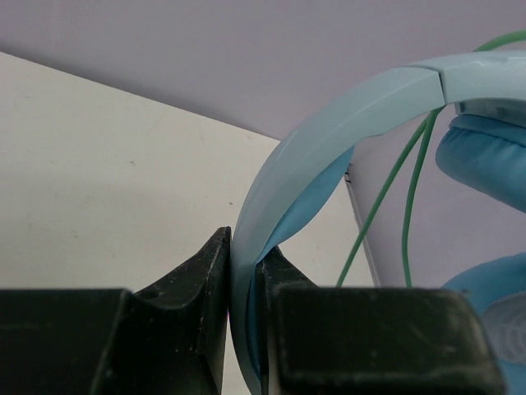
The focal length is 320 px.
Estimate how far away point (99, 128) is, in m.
0.582
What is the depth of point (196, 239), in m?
0.590
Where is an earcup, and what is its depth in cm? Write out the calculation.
Pixel: (481, 152)
Edges: (477, 189), (507, 123)
Span in pixels = √((507 - 477)² + (189 - 123)²) = 72 px
Real span ≈ 2.4 cm
Distance from the camera = focal length · real span / span in pixels = 320 · 2.4 / 72 = 10.7 cm
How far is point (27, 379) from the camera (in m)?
0.029
